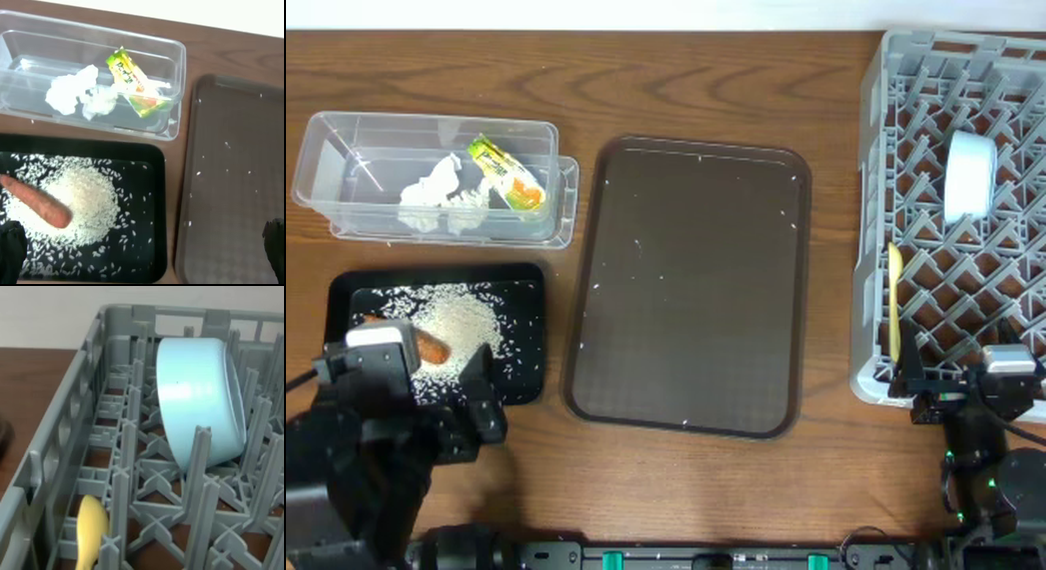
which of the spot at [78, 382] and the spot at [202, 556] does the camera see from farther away spot at [78, 382]
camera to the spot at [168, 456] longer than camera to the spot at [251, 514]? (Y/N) Y
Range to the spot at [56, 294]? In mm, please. 556
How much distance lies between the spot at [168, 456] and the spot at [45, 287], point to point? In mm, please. 341
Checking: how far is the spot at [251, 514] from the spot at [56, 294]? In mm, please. 419
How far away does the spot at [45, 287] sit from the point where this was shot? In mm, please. 549
